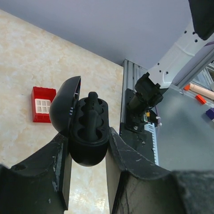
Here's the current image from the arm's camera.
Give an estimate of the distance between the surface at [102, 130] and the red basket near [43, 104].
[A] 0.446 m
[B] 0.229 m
A
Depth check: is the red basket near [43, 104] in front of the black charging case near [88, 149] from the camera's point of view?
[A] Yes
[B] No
B
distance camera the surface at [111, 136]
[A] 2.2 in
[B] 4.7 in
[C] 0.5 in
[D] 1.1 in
B
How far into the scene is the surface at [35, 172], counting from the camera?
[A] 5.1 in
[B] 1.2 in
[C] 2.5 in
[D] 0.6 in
C
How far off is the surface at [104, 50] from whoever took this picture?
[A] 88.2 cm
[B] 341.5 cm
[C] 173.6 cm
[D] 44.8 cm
A
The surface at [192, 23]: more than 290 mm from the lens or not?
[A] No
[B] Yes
B
